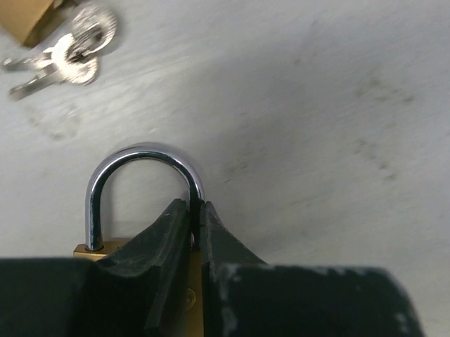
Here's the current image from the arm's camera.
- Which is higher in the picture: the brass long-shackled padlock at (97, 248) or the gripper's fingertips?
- The gripper's fingertips.
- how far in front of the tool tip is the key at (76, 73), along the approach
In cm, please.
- Approx. 3.5 cm.
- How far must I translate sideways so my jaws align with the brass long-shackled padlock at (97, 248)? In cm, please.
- 4.8 cm left.
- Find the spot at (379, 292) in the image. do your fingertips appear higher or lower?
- Higher.
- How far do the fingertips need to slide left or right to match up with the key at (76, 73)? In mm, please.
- 51 mm left.
